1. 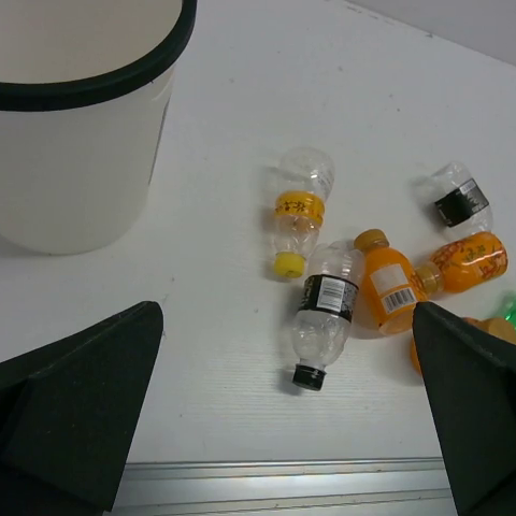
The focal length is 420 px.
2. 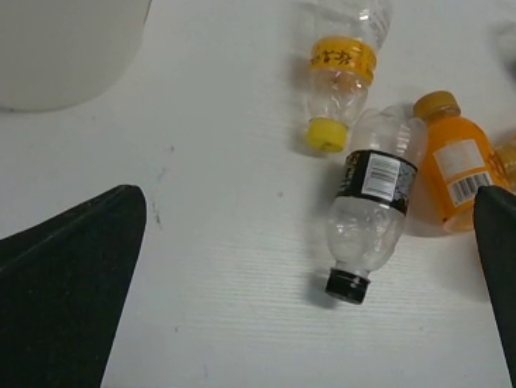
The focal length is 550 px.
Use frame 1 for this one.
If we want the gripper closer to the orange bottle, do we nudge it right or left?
right

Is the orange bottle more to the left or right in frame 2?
right

